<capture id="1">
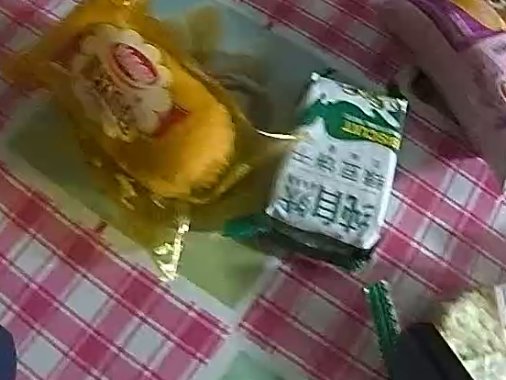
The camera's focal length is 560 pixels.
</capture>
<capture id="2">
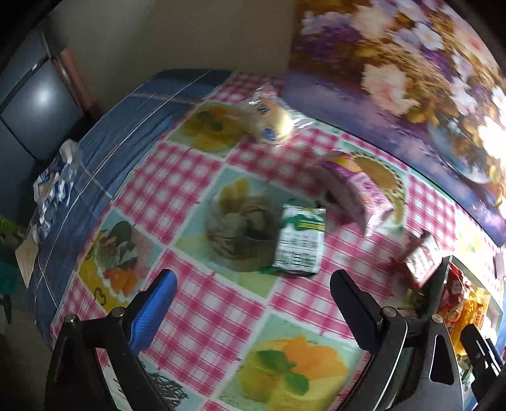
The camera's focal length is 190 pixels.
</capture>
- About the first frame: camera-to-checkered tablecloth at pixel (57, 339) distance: 19.0 centimeters
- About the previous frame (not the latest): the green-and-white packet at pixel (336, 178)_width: 4.0 centimeters
